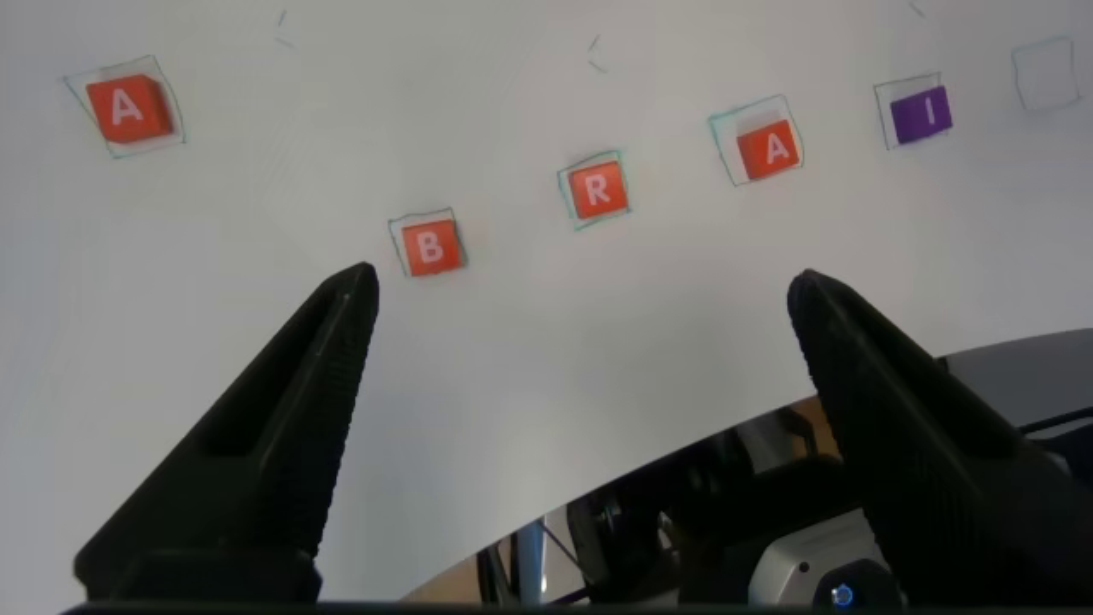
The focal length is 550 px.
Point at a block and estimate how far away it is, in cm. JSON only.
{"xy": [127, 99], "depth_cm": 29.4}
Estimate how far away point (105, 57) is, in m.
0.30
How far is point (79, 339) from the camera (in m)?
0.32
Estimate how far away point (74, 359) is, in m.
0.32
